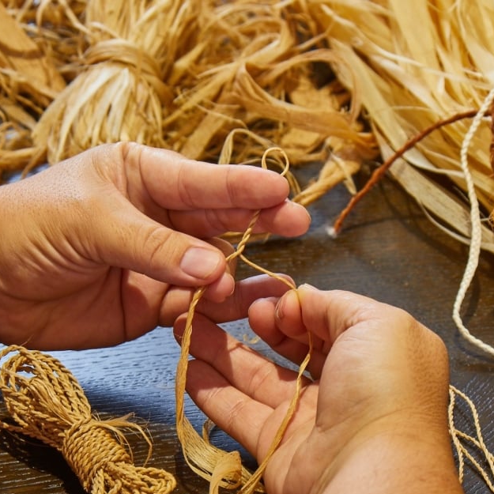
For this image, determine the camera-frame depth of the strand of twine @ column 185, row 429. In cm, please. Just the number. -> 42.0
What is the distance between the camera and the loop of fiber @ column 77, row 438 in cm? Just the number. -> 40.1
